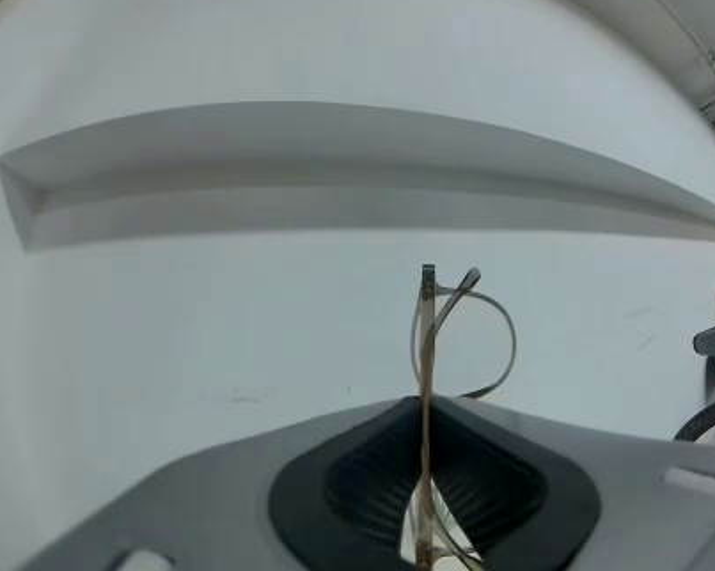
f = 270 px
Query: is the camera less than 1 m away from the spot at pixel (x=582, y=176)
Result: Yep.
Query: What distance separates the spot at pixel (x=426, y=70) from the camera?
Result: The spot at pixel (x=426, y=70) sits about 0.432 m away.
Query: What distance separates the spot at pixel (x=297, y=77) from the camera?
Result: Estimated at 0.394 m.
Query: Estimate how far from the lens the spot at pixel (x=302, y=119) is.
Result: Looks like 0.423 m.
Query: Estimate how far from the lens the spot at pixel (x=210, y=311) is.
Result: Around 0.470 m.
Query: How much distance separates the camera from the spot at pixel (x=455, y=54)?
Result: I'd say 0.460 m.
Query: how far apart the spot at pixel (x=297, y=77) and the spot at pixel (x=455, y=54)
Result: Best guess: 0.372 m.
